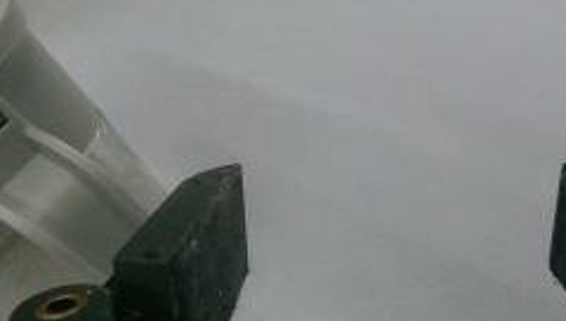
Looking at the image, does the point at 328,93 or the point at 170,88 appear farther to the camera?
the point at 170,88

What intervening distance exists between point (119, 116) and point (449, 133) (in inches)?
6.60

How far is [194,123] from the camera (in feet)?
0.848

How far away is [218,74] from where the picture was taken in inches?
10.95

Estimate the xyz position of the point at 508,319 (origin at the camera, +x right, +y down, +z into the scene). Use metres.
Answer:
(0.073, 0.052, 0.155)

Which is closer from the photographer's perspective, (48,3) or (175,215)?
(175,215)

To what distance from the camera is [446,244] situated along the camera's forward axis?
178 mm

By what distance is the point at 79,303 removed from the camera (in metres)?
0.070

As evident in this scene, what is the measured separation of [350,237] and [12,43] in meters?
0.122

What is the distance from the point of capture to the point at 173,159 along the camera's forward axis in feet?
0.811

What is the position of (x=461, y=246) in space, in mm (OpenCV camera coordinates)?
(64, 31, 176)

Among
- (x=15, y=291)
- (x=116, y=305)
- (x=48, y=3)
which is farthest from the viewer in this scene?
(x=48, y=3)

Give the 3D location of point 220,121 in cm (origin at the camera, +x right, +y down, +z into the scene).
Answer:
(-2.9, -1.9, 25.5)

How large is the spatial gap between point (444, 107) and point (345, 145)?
47 mm

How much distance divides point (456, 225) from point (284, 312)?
70 millimetres

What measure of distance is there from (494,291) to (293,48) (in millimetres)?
165

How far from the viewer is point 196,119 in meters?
0.260

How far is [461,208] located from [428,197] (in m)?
0.014

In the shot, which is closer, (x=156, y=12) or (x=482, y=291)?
(x=482, y=291)

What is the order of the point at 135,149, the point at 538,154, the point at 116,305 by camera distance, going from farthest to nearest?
the point at 135,149 → the point at 538,154 → the point at 116,305

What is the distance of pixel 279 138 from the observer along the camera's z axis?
0.237 metres

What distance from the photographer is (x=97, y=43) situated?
329mm

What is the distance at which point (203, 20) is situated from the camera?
313 mm
